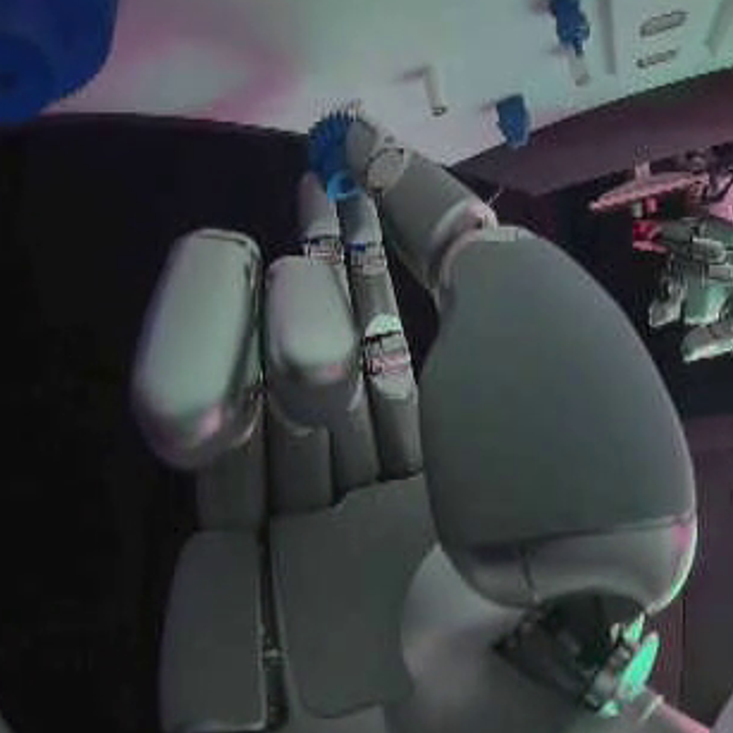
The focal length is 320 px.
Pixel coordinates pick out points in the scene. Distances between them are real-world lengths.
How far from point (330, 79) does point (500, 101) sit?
0.370 ft

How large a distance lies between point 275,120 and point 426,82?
0.08m

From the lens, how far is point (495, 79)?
13.3cm

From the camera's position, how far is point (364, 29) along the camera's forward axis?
9.0cm

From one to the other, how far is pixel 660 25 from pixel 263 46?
17.0cm

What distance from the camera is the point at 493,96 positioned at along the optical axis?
152 millimetres

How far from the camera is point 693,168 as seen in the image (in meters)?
0.76

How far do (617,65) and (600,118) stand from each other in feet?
0.37

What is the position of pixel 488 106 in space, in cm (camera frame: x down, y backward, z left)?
(-13.2, -16.4, -7.4)

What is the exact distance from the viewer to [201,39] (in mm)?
77

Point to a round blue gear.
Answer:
(20, 1)

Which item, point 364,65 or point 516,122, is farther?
point 516,122

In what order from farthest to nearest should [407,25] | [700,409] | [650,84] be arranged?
[700,409], [650,84], [407,25]

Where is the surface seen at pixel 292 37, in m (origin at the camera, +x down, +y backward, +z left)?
(-0.089, -0.087, 0.031)

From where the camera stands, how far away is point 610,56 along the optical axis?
10.0cm

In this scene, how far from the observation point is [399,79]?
0.13m

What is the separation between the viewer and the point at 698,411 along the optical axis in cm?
166.4

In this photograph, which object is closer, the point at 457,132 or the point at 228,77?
the point at 228,77
